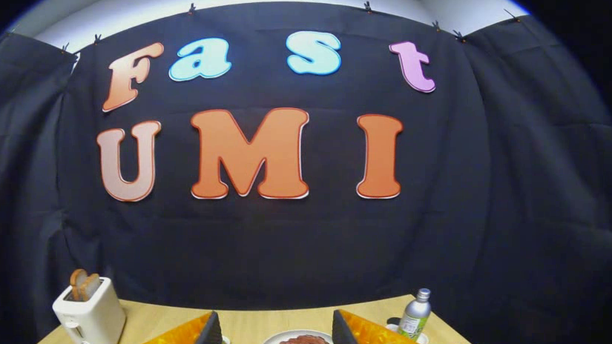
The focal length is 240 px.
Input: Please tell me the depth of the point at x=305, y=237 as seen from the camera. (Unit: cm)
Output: Around 74.8 centimeters
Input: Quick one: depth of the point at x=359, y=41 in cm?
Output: Around 77.1 centimeters
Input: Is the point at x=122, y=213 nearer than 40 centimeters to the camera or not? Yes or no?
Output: No
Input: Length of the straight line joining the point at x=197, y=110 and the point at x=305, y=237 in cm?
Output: Around 59.2 centimeters
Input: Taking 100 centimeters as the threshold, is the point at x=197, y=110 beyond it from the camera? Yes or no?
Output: No
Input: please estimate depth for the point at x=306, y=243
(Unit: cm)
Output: Around 74.8 centimeters
